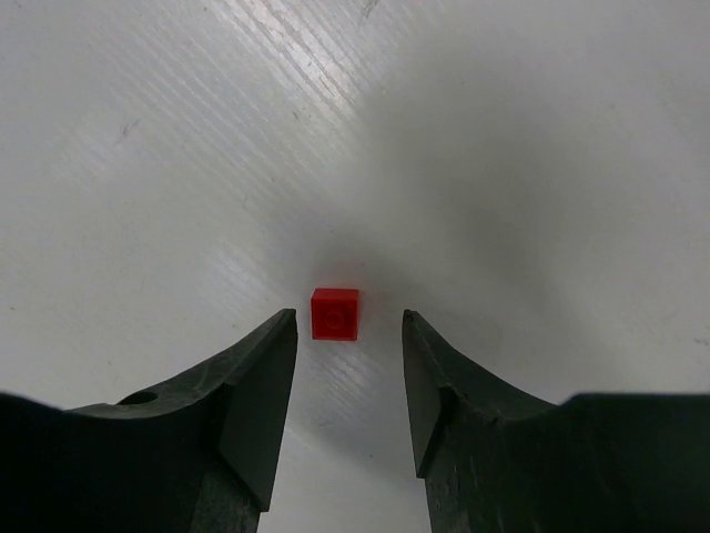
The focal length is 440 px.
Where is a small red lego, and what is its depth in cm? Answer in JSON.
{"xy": [334, 305], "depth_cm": 15.0}
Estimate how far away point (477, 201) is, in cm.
14.5
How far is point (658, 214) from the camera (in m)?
0.143
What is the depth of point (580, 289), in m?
0.153
